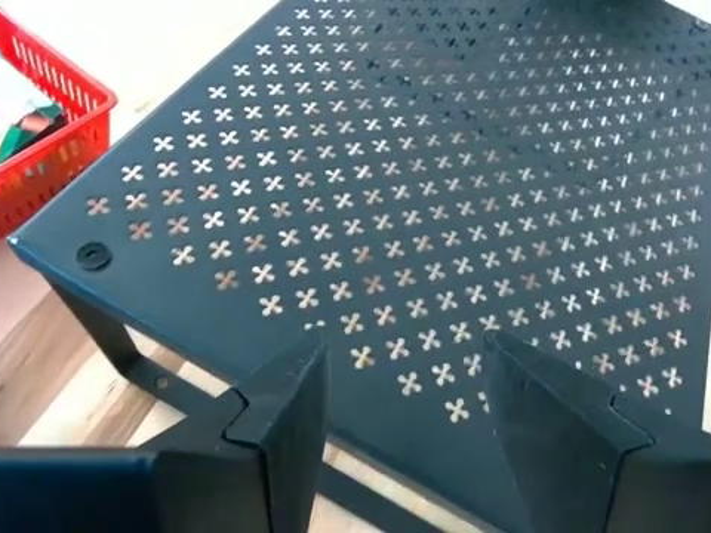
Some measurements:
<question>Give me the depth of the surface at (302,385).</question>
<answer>7.7 centimeters</answer>
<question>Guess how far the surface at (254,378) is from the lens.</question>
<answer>8.0 centimeters</answer>
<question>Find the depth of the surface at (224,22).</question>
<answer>41.2 centimeters</answer>
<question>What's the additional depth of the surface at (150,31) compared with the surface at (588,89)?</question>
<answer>16.0 centimeters</answer>
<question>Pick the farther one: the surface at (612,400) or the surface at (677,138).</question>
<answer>The surface at (677,138)</answer>
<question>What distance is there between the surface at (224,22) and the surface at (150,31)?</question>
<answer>6.2 centimeters</answer>
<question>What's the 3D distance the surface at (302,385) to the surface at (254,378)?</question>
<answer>0.9 centimeters</answer>
